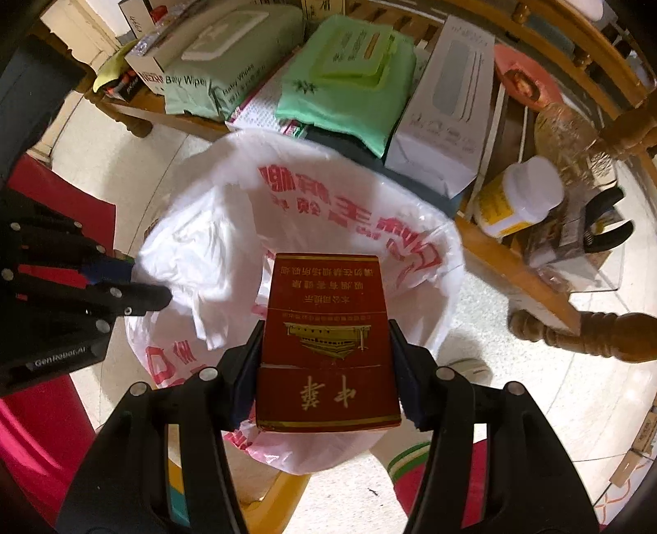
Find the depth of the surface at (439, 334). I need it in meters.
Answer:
Close to 0.136 meters.
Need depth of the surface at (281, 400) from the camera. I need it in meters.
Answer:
Close to 0.077 meters.
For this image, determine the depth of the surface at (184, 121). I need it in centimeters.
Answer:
That's 21.4 centimeters.
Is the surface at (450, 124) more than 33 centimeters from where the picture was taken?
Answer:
No
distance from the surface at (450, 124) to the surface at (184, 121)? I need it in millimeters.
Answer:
Around 263 millimeters.
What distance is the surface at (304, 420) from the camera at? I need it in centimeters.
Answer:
The surface at (304, 420) sits about 7.3 centimeters away.
